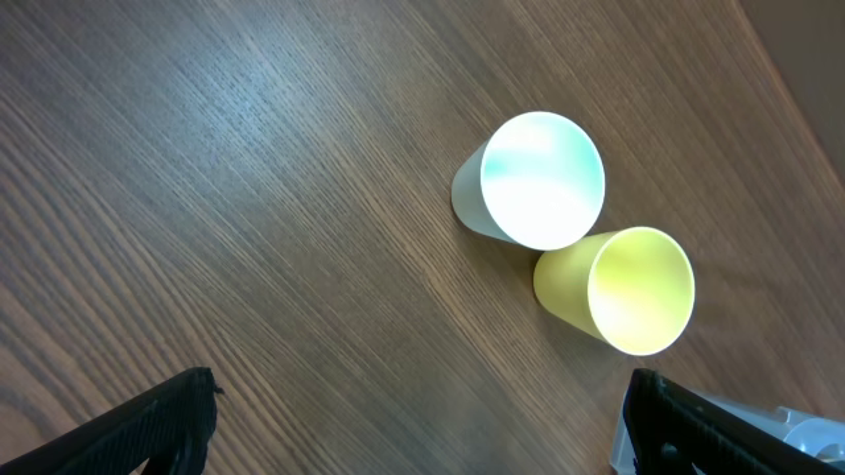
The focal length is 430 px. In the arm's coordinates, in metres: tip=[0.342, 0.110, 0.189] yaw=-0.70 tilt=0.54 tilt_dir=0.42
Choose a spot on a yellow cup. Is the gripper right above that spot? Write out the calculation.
Yellow cup: pixel (614, 283)
Where the gripper would land: (346, 294)
Offset right in the picture ≈ 0.190 m
Offset up in the picture ≈ 0.009 m
Picture right, in the arm's axes = (cos(yaw), sin(yaw)) = (cos(-0.70), sin(-0.70)) = (0.765, -0.644)
Picture up, in the arm's axes = (-sin(yaw), cos(yaw)) = (0.644, 0.765)
Move = offset right · picture right + offset up · picture up = 0.190 · (0.765, -0.644) + 0.009 · (0.644, 0.765) = (0.151, -0.115) m
Goal = tip + move = (0.342, 0.110) + (0.151, -0.115) = (0.493, -0.005) m
Length of the move = √(0.151² + (-0.115)²) = 0.190 m
Lined up (within 0.02 m)? 0.190 ≥ 0.02, so no
